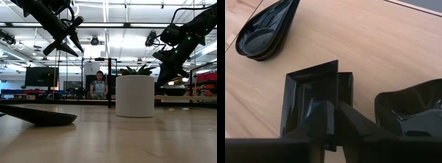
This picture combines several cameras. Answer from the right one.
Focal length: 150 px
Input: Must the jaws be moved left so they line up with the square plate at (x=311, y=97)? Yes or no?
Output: Yes
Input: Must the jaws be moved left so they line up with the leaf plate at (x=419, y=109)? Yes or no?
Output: No
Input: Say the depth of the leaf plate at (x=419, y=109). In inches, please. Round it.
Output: About 4 inches
